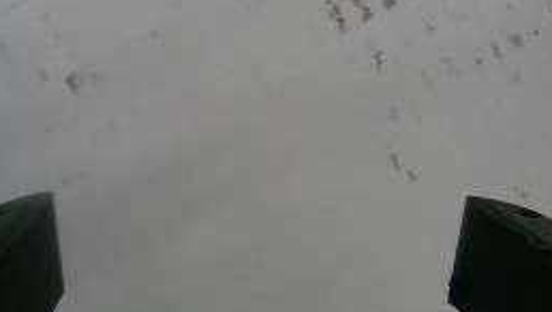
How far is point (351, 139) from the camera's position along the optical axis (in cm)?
21.2

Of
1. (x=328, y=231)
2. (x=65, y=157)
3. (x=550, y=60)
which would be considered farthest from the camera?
(x=550, y=60)

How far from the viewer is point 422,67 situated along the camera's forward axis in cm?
21.9

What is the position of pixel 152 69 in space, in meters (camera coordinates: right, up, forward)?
(-0.053, 0.037, 0.197)

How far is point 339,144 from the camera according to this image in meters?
0.211

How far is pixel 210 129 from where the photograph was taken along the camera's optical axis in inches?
7.90

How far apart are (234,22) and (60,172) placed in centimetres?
9.9

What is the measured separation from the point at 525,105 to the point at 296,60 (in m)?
0.106

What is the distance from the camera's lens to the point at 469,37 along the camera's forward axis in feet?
0.732

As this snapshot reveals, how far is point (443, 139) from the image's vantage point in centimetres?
22.0

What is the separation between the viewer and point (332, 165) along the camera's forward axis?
21.0cm

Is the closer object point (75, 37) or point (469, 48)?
point (75, 37)

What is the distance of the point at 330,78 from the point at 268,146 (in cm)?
4.0

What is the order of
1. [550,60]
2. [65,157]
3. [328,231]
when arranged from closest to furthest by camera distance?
[65,157]
[328,231]
[550,60]

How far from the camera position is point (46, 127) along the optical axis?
7.39 inches

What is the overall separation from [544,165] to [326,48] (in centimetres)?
11.3

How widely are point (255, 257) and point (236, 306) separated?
0.077 feet

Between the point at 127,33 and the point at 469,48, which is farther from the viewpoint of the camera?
the point at 469,48

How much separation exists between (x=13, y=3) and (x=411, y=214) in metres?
0.196

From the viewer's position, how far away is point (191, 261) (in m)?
0.198

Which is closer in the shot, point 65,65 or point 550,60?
point 65,65

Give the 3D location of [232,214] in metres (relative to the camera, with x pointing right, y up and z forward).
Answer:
(-0.020, -0.026, 0.202)

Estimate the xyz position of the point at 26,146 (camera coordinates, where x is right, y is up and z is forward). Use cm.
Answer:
(-10.7, 0.4, 18.6)
